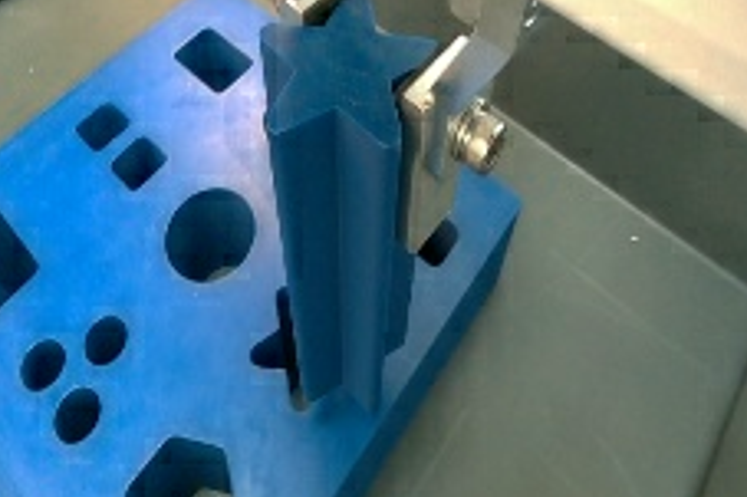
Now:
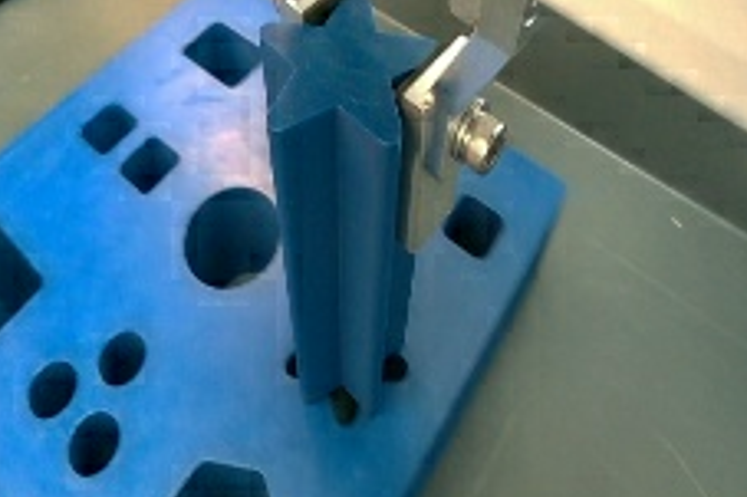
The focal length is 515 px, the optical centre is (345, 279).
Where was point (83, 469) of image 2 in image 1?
[67, 437]
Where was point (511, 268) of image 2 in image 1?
[462, 276]
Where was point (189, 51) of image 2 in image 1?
[180, 55]
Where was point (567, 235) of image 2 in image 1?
[529, 245]
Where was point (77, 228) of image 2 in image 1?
[70, 219]
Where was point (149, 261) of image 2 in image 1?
[134, 253]
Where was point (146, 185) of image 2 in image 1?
[135, 183]
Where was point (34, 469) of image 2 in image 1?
[24, 434]
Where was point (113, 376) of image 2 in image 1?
[97, 356]
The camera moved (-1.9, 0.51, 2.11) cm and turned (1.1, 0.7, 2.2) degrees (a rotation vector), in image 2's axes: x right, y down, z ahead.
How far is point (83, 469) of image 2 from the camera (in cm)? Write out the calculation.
Match in image 1: (67, 437)
Lens distortion: small, but non-square pixels can throw off triangulation
Depth by eye ≈ 19.1 cm
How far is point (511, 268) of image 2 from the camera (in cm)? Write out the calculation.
Match in image 1: (462, 276)
Lens distortion: small
Corrected for the turn = (462, 276) rotated by (-1.1, -0.7, -2.2) degrees = (455, 282)
Parallax in x = 455 - 511 = -56 px
Pixels from centre = 455 - 345 = 110 px
Depth = (focal length * move right - pixels from centre * move ahead) / parallax = (515 * (-1.9) - 110 * 2.11) / (-56) = (-978.5 - 232.1) / (-56) = -1210.6 / (-56) = 21.6 cm
